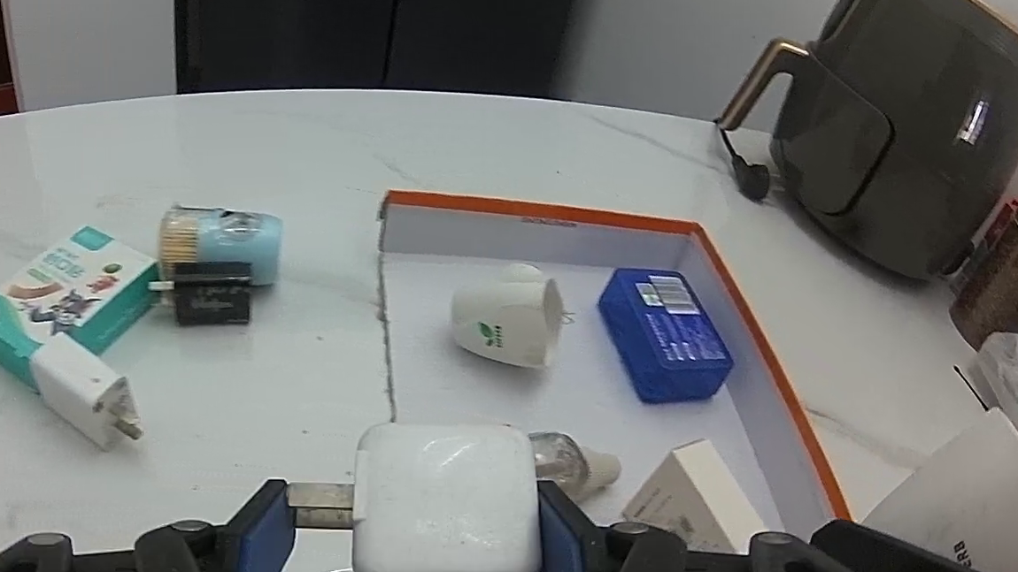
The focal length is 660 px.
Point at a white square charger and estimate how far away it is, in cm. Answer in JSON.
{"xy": [446, 521], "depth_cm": 12.9}
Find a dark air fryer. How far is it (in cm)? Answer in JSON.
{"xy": [921, 121], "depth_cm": 43.4}
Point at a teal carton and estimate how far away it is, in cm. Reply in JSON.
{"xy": [60, 298], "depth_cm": 33.1}
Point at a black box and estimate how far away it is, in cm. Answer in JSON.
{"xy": [211, 293], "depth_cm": 35.7}
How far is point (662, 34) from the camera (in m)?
1.15
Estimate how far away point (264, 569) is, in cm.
11.2
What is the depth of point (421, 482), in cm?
13.4
